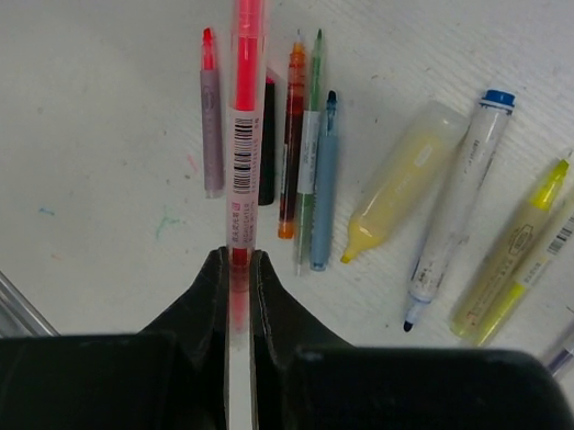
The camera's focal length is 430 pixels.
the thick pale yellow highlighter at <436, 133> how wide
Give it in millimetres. About 26 millimetres, judging by the image.
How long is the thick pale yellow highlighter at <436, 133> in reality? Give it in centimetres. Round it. It measures roughly 10 centimetres.
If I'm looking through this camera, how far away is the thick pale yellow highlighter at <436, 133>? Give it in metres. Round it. Depth: 0.22 metres.
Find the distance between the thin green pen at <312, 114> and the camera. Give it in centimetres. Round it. I'd say 24 centimetres.
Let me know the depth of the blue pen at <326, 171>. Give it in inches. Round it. Roughly 10 inches.
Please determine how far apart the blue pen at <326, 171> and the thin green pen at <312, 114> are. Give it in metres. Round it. About 0.03 metres.
